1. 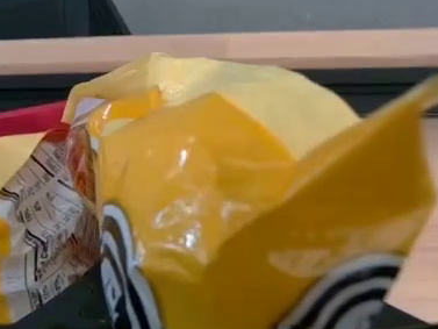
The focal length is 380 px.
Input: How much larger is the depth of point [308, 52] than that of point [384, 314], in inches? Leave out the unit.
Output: 4.5
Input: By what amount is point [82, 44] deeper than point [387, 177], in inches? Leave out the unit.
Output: 4.9
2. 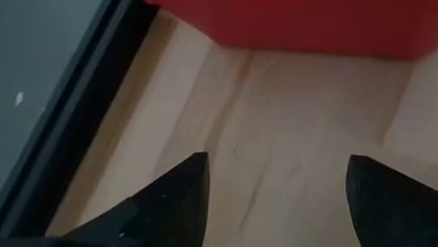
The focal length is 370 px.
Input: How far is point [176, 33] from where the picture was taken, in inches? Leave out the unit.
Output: 7.3
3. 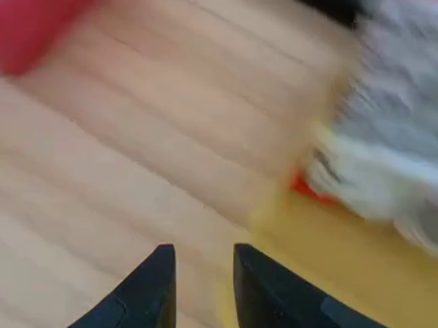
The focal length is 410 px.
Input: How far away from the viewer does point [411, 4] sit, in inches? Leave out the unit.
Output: 5.7
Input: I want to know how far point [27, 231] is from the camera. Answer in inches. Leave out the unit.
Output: 7.6
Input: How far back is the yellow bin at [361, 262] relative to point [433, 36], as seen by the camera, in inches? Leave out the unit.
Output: 2.7
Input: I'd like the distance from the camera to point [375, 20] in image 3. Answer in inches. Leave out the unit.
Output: 5.9
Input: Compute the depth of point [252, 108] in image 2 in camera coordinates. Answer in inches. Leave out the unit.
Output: 6.2
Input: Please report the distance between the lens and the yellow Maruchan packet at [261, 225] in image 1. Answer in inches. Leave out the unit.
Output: 2.1
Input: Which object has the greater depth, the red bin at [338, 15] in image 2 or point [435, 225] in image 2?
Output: red bin at [338, 15] in image 2
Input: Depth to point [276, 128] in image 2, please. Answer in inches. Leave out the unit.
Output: 5.9
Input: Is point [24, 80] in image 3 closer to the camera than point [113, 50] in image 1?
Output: No
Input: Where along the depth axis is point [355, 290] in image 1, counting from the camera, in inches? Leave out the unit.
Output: 2.3
